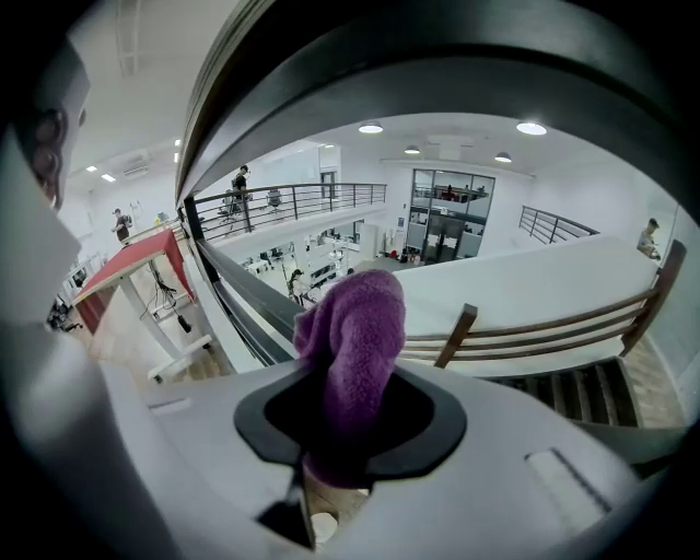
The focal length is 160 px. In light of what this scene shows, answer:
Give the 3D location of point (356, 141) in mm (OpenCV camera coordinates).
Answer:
(26, -4275, 4444)

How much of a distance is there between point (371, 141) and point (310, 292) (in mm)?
5623

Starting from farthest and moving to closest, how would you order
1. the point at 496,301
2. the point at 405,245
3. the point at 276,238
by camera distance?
the point at 405,245 → the point at 276,238 → the point at 496,301

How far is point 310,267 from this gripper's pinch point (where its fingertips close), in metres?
4.98

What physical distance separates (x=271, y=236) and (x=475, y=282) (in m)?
3.64

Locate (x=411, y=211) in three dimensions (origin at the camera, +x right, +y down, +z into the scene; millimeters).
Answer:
(2631, -2916, 7144)

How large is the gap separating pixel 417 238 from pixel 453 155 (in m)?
4.10

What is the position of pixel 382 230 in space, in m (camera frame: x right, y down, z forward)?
(1.361, -2.217, 8.033)

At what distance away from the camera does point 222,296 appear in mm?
456

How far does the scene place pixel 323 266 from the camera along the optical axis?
5.34 m

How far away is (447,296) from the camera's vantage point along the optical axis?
1.51 meters

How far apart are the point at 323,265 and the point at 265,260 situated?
3667mm

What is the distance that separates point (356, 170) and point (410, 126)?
97.05 inches

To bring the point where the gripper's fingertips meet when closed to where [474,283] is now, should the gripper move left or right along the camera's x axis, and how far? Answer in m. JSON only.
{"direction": "right", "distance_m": 1.095}

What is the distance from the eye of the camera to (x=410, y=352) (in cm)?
203.7

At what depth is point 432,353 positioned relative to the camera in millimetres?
1869

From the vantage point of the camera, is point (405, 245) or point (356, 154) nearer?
point (356, 154)

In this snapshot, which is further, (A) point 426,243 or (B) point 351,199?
(A) point 426,243

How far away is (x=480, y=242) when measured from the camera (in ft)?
19.16

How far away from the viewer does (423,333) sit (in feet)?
5.94

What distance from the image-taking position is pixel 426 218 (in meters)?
6.89

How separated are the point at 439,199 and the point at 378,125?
4.81m

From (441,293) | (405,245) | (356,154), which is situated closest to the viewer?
(441,293)

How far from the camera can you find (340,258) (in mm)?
6042

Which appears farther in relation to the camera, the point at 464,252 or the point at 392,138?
the point at 464,252

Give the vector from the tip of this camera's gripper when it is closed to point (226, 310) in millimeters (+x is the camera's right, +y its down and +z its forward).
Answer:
(-563, 106, 506)

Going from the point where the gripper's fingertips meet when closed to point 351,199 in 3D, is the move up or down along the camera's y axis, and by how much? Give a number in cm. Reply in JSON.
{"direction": "up", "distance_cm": 269.9}
